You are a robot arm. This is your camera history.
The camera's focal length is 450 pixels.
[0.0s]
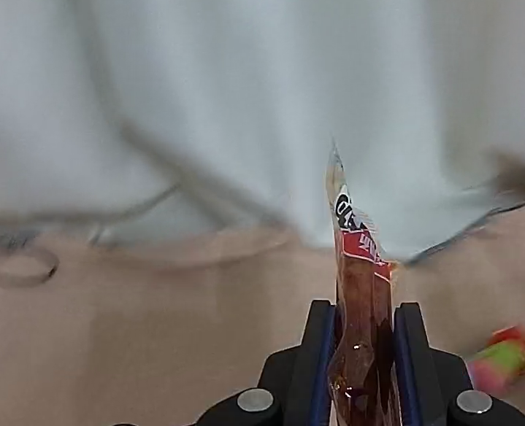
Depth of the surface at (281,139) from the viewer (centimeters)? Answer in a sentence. The estimated depth of the surface at (281,139) from the camera is 31.4 cm.
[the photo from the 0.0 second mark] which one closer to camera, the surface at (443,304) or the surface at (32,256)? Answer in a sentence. Between the surface at (443,304) and the surface at (32,256), the one that comes first in depth is the surface at (443,304).
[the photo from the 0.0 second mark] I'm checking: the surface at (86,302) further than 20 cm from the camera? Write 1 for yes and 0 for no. 1
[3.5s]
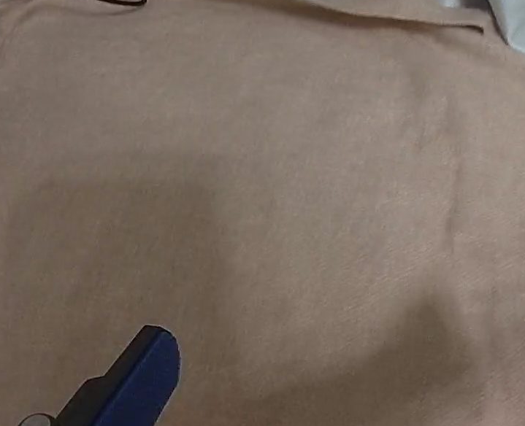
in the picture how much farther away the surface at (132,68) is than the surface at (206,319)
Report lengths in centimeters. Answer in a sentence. Relative to the camera, the surface at (132,68) is deeper than the surface at (206,319) by 8.9 cm.
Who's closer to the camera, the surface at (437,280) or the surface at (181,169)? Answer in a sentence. Of the surface at (181,169) and the surface at (437,280), the one nearer the lens is the surface at (437,280).
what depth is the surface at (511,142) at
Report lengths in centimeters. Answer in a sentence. The picture puts the surface at (511,142) at a depth of 21.0 cm.
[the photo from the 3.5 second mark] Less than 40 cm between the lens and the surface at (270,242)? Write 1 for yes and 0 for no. 1
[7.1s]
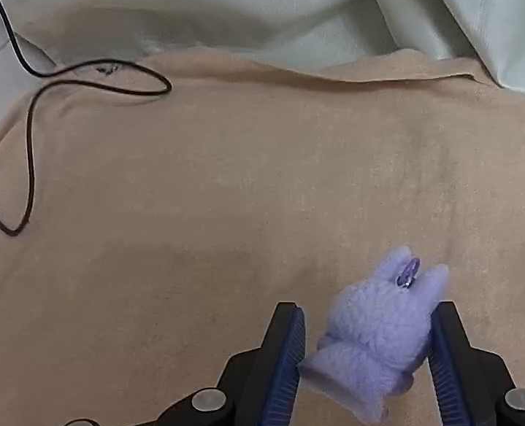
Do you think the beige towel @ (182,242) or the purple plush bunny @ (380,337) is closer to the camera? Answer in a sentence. Of the beige towel @ (182,242) and the purple plush bunny @ (380,337), the shallower in depth is the purple plush bunny.
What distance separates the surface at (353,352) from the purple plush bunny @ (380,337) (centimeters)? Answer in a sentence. Taking depth into account, the surface at (353,352) and the purple plush bunny @ (380,337) are 0.8 cm apart.
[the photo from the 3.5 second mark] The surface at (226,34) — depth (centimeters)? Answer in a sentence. Measured from the camera, the surface at (226,34) is 26.7 cm away.
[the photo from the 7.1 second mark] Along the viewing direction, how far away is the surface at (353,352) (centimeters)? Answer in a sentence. The surface at (353,352) lies at roughly 10.2 cm from the camera.
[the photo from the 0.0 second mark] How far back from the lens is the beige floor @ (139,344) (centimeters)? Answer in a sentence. The distance from the camera to the beige floor @ (139,344) is 30.6 cm.
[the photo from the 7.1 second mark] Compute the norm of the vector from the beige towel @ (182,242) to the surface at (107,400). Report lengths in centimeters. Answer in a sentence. The distance of the beige towel @ (182,242) from the surface at (107,400) is about 9.6 cm.
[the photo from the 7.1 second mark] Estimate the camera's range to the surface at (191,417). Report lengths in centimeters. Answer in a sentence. The depth of the surface at (191,417) is 7.9 cm.
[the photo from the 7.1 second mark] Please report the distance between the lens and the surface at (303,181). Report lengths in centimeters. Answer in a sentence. The depth at the surface at (303,181) is 26.3 cm.
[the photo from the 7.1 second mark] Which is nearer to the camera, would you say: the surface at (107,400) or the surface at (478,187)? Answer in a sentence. Comparing how far the surface at (107,400) and the surface at (478,187) are from the camera, the nearer is the surface at (107,400).
